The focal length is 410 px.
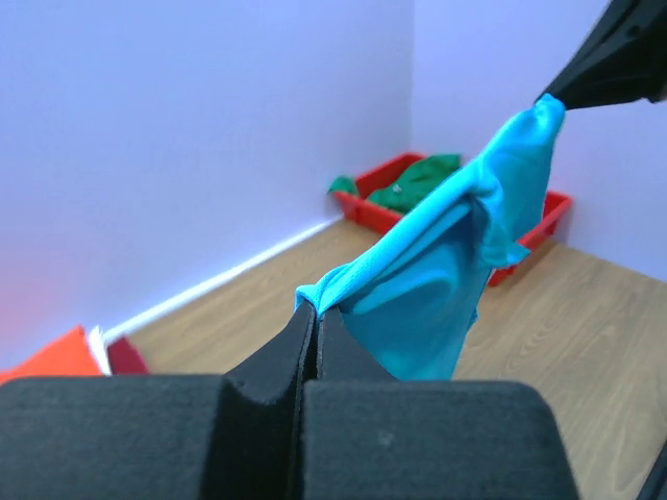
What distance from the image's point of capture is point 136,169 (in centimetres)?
66.2

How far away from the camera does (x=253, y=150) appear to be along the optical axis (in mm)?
790

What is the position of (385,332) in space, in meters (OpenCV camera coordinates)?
(0.021, 0.034, 0.176)

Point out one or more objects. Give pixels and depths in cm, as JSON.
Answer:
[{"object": "bin", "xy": [412, 182], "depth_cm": 104.1}]

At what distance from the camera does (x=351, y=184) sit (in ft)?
3.159

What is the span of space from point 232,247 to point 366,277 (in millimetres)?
743

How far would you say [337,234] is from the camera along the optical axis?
0.943 m

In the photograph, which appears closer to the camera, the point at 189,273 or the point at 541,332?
the point at 541,332

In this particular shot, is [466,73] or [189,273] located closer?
[189,273]

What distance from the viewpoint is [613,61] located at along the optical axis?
0.990ft

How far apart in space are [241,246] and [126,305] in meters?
0.245

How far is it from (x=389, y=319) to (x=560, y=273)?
723 mm

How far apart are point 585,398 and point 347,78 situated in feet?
2.387

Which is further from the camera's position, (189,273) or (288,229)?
(288,229)

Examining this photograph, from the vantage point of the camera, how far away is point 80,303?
69.1 centimetres

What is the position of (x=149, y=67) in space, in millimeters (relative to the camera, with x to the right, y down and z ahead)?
(-284, -286, 615)

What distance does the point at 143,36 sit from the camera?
593 mm

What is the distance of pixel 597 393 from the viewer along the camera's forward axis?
1.839 feet
